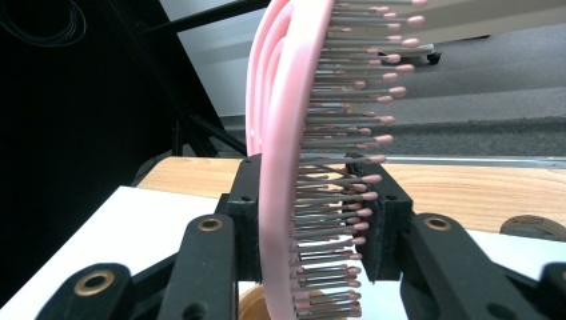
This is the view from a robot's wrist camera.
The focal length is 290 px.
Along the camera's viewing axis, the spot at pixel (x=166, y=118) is 150.6cm out.
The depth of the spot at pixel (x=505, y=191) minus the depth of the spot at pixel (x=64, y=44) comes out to -82.8cm.
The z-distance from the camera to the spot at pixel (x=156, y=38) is 120.2cm.
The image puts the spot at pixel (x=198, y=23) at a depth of 106.0cm.
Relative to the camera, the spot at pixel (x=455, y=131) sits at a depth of 118.3cm.
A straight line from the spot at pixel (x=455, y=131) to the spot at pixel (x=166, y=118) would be 136.0cm long.
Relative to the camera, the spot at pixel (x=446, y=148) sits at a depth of 113.7cm.
